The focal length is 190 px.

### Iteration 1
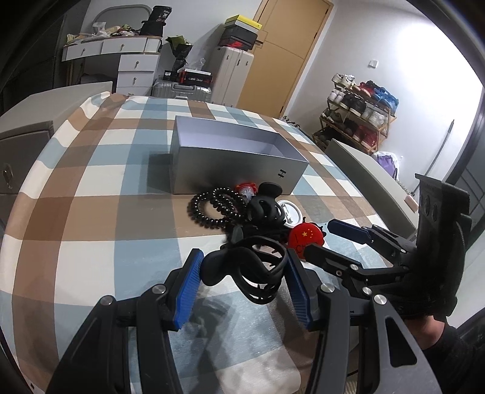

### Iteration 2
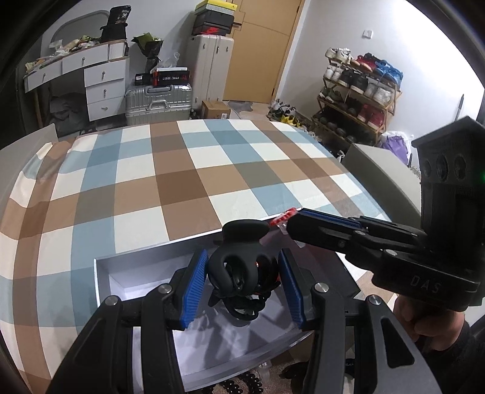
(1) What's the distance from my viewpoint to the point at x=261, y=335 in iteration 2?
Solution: around 14.0 cm
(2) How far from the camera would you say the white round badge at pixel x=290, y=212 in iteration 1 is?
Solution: around 23.6 cm
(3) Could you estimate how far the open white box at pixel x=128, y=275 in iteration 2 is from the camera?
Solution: around 12.6 cm
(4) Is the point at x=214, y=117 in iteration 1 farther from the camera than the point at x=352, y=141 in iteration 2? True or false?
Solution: false
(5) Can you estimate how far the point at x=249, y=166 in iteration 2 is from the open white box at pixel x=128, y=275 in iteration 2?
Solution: around 24.9 cm
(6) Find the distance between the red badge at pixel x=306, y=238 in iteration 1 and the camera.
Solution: around 20.4 cm
